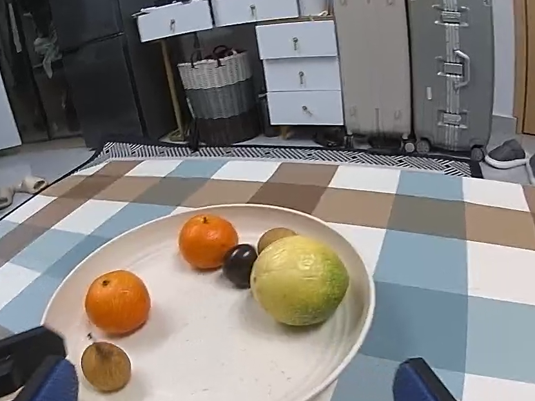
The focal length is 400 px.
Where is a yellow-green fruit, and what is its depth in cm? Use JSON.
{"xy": [300, 281], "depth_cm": 21.6}
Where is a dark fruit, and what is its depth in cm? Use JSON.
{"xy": [240, 265], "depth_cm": 27.7}
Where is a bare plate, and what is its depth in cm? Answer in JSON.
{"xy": [218, 389], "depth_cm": 21.7}
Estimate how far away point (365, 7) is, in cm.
144.6
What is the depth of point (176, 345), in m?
0.250
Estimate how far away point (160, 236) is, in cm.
33.4
